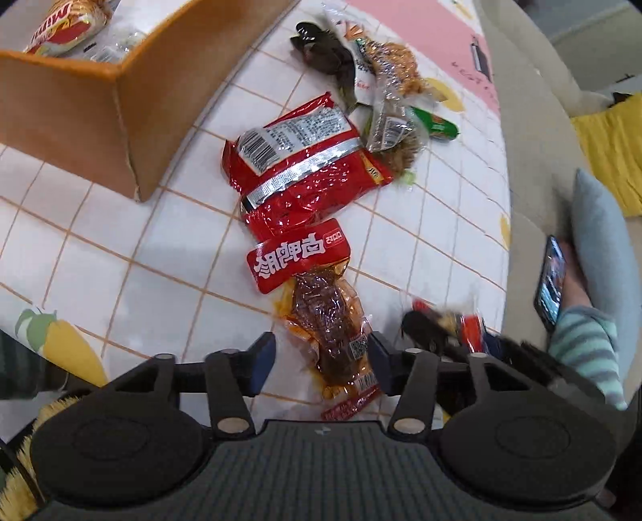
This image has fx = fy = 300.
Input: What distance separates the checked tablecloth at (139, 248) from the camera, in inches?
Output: 5.9 in
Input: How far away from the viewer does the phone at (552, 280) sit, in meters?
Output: 0.363 m
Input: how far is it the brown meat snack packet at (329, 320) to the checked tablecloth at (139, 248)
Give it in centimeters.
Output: 11.6 cm
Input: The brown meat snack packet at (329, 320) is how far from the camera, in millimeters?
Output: 157 mm
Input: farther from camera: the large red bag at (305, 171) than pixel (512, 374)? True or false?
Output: True
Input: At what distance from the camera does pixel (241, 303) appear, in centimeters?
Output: 17.4 cm
